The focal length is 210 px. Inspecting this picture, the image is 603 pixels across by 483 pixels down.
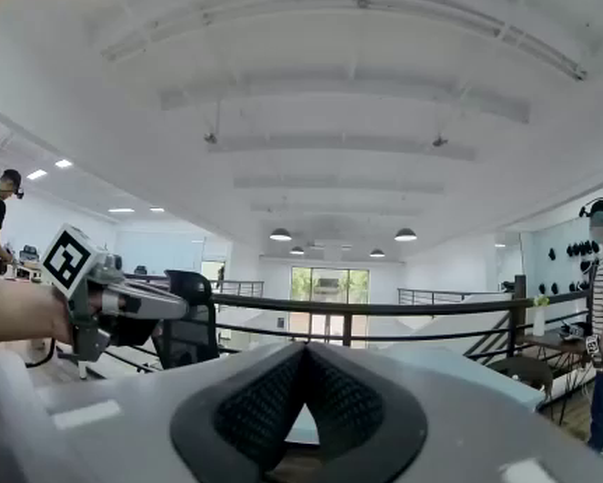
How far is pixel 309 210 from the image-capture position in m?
6.298

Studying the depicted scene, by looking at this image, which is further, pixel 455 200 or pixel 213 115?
pixel 455 200

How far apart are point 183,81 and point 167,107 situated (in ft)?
1.996

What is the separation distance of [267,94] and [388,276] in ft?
24.760

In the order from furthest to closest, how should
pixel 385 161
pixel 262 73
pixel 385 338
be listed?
pixel 385 161 > pixel 262 73 > pixel 385 338

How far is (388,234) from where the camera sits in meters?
7.292

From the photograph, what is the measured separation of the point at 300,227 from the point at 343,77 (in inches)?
213.34

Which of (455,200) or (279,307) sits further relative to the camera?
(455,200)

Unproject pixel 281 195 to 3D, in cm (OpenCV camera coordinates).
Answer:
(-53.9, -126.8, 569.6)

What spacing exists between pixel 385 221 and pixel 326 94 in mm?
5088

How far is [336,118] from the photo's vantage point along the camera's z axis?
3.261 metres

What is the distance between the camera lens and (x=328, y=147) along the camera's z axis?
386.8 centimetres

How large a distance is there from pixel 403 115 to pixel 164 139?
438.0 cm

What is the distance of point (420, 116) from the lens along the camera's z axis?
114.25 inches

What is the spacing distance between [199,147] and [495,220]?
6.153m

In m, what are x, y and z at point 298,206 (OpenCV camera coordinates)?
(-0.084, -1.044, 6.222)

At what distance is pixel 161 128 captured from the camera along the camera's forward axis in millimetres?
3168

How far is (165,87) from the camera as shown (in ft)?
7.997

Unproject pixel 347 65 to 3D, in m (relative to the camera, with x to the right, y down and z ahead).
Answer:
(0.576, -2.245, 2.185)

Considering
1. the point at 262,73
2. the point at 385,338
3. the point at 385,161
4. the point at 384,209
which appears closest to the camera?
the point at 385,338

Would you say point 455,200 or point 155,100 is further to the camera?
point 455,200

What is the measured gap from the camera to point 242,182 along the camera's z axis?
527.9 centimetres

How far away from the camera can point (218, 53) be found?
2029 mm
